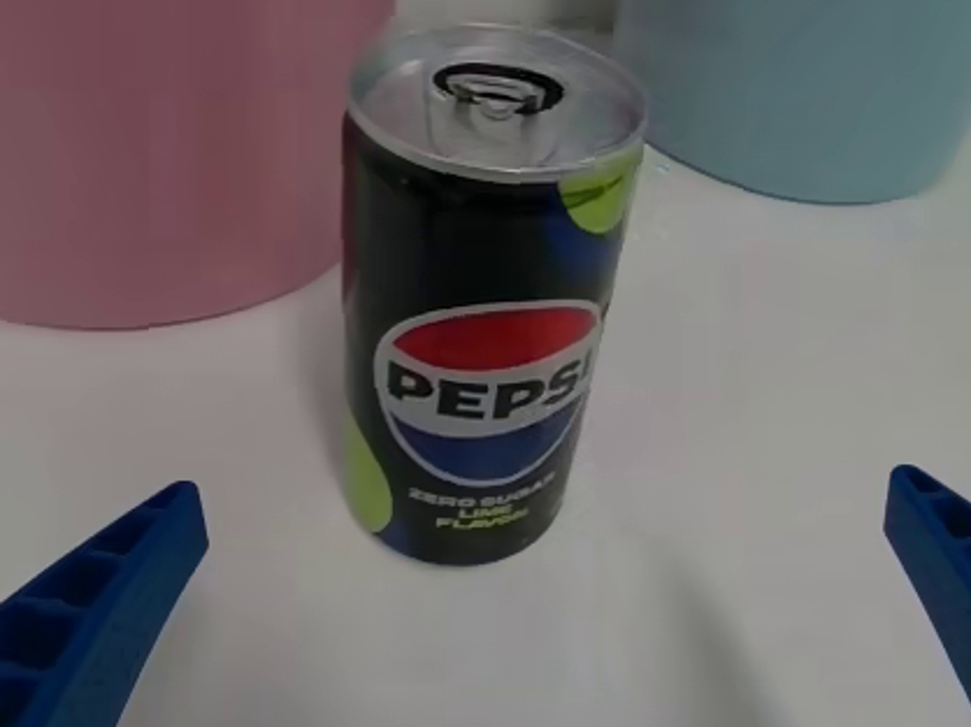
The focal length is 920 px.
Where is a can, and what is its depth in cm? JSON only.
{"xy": [486, 298], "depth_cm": 15.1}
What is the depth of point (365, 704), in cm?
16.8
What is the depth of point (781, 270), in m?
0.305
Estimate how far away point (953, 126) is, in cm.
33.1
